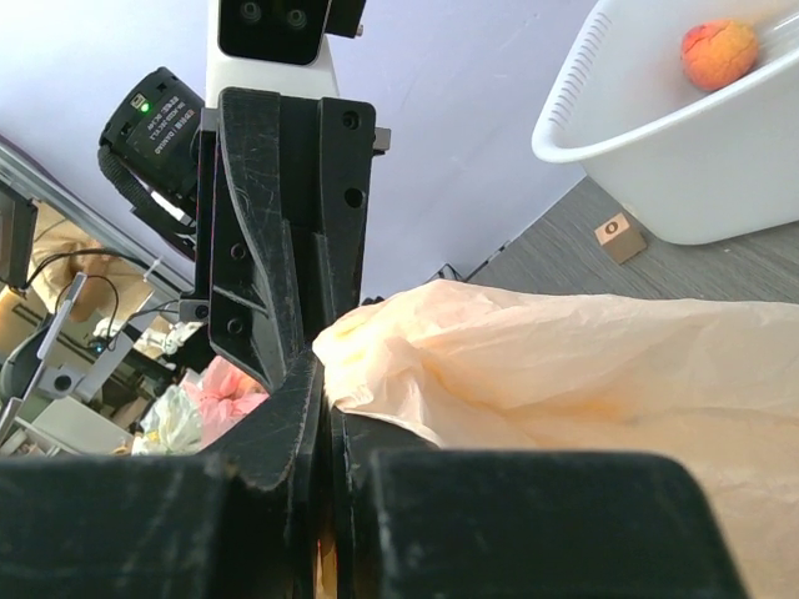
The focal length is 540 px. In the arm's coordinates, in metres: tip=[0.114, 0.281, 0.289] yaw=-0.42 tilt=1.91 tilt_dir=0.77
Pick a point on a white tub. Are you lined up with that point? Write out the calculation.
White tub: at (728, 162)
Where the gripper would land, going straight down: below the image
Gap right in the image ≈ 0.200 m
Gap up in the image ≈ 0.233 m
Image right, in the arm's axes = (cos(yaw), sin(yaw)) = (cos(-0.42), sin(-0.42)) = (0.913, -0.408)
Image up, in the arm's axes = (-sin(yaw), cos(yaw)) = (0.408, 0.913)
Move = gap right * image right + gap up * image up = 0.200 * (0.913, -0.408) + 0.233 * (0.408, 0.913) = (0.278, 0.131) m
New position = tip + move = (0.114, 0.281) + (0.278, 0.131) = (0.392, 0.412) m
Distance to move = sqrt(0.278^2 + 0.131^2) = 0.307 m
Lined up (within 0.02 m)? 0.307 >= 0.02, so no
